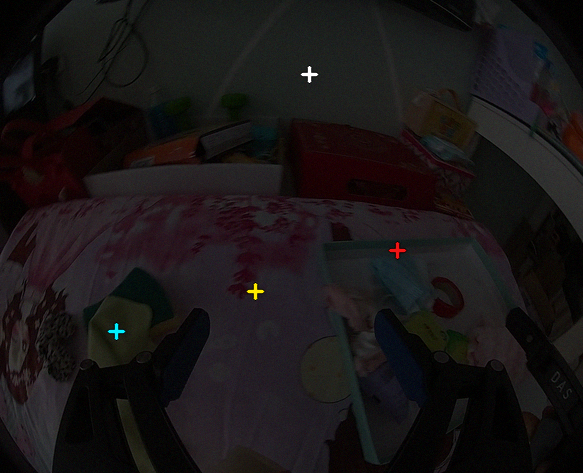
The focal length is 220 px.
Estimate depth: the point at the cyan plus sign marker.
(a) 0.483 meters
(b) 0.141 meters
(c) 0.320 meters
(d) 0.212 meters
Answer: b
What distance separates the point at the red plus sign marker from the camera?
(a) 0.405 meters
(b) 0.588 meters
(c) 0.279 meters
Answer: c
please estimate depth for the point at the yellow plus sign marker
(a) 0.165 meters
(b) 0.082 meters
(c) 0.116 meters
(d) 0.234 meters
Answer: d
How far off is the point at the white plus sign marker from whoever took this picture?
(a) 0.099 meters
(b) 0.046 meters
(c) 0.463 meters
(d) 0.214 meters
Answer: c
